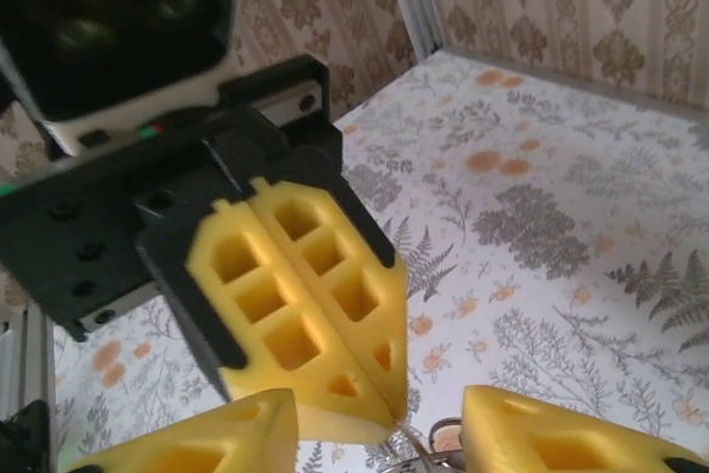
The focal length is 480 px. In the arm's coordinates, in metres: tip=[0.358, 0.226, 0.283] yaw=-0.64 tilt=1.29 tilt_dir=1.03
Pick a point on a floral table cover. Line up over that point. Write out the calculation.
Floral table cover: pixel (575, 230)
Going straight down, the gripper lands at: (400, 436)
Error right in the picture ≈ 0.104 m
Error up in the picture ≈ 0.277 m
Picture right, in the arm's axes = (cos(yaw), sin(yaw)) = (cos(-0.64), sin(-0.64)) = (0.802, -0.597)
Picture up, in the arm's axes = (-sin(yaw), cos(yaw)) = (0.597, 0.802)
Move = error right * picture right + error up * picture up = 0.104 * (0.802, -0.597) + 0.277 * (0.597, 0.802) = (0.249, 0.160) m
New position = tip + move = (0.358, 0.226) + (0.249, 0.160) = (0.607, 0.386) m
Distance to move = sqrt(0.249^2 + 0.160^2) = 0.296 m
Lined up before moving (within 0.02 m)? 0.296 >= 0.02, so no
